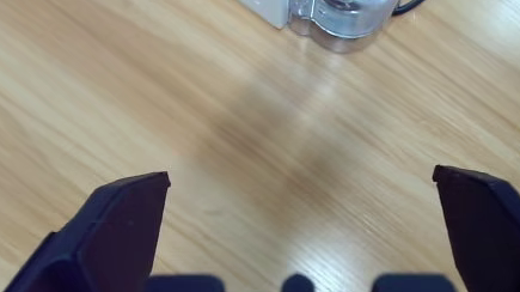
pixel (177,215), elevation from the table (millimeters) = 0
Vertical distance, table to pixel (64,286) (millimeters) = 209
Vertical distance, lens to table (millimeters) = 285
